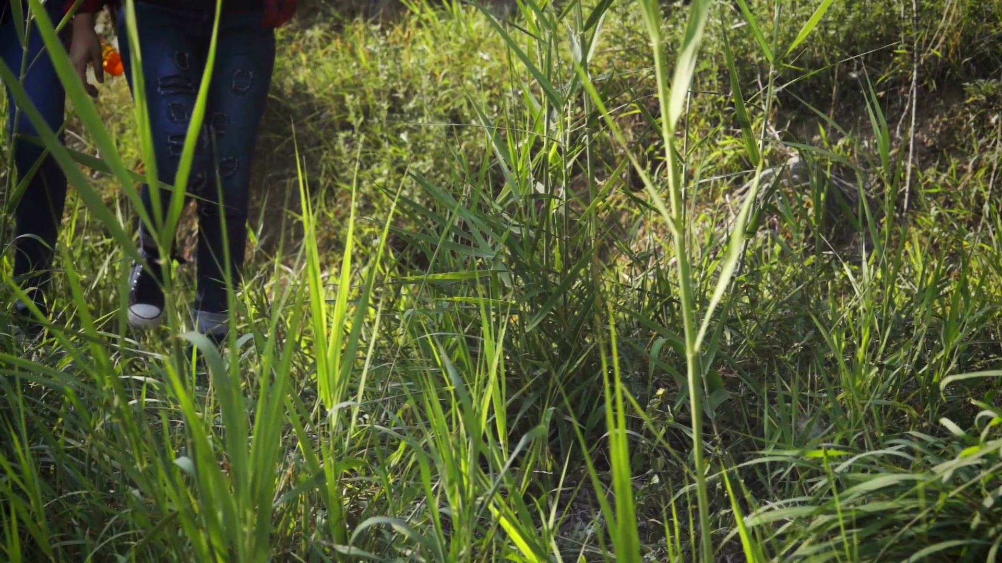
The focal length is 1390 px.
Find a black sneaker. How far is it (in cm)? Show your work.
Position in the image: (146, 293)
Endpoints: (144, 329), (148, 252)
Size in the image = √((148 - 144)² + (329 - 252)²) = 77 px
Actual size ≈ 20.0 cm
Depth = focal length · actual size / size in the image = 1390 · 20.0 / 77 = 361.0 cm
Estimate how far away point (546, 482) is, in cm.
275.4
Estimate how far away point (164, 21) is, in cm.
348.9
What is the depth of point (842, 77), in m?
4.241
